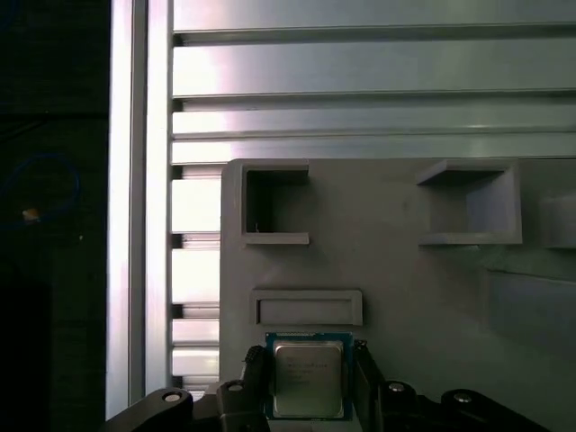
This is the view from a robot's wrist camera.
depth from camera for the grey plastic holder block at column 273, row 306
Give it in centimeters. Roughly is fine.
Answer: Approximately 18 centimeters.
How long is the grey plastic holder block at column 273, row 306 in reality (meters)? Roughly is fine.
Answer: Roughly 0.06 meters at its longest.
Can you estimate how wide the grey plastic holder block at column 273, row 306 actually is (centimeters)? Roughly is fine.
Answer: Around 2 centimeters across.
